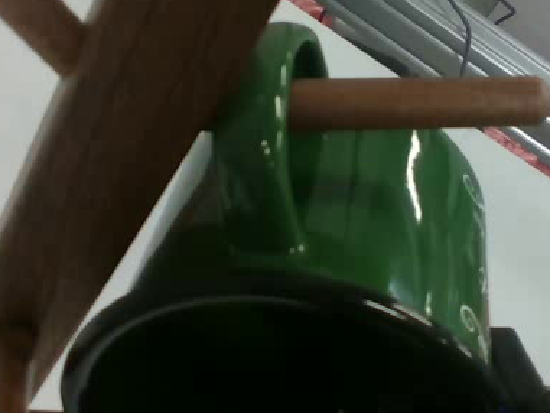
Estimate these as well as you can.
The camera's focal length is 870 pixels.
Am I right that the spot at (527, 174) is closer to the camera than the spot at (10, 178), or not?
no
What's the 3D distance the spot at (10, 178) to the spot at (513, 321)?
around 30.9 centimetres
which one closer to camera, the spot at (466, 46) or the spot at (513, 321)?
the spot at (513, 321)
